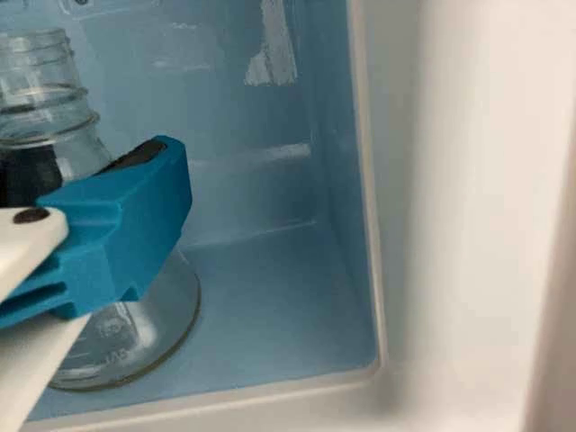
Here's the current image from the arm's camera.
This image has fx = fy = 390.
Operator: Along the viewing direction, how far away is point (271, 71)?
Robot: 22.6 cm
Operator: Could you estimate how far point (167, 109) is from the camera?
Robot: 23.3 cm
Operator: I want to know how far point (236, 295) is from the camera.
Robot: 21.8 cm
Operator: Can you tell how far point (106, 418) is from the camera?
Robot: 16.4 cm
